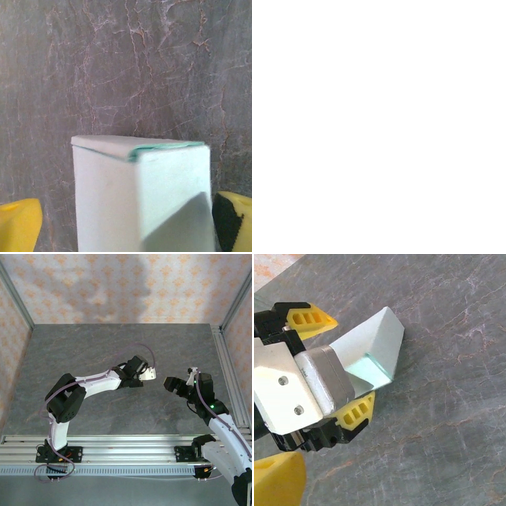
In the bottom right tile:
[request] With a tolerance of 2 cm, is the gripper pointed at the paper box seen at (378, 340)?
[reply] No
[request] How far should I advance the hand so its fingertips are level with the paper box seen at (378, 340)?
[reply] 19.2 cm
